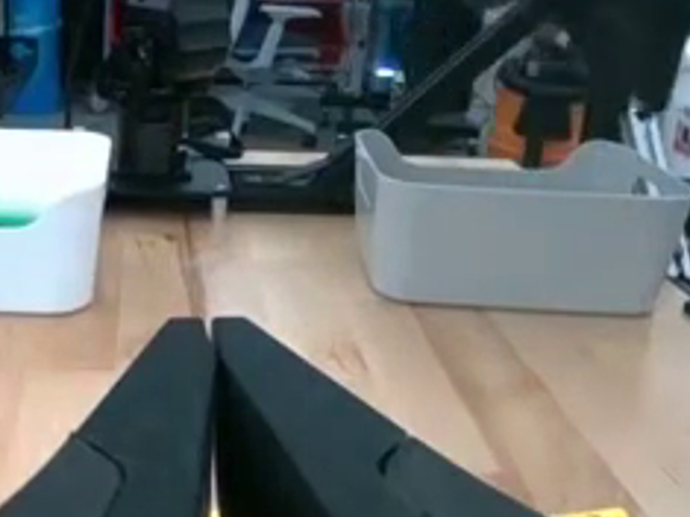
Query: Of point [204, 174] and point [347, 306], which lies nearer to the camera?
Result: point [347, 306]
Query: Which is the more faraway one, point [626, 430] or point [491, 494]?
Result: point [626, 430]
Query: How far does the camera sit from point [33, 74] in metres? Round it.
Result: 3.24
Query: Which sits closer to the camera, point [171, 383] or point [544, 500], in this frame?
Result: point [171, 383]
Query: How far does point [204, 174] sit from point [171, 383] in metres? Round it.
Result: 0.71
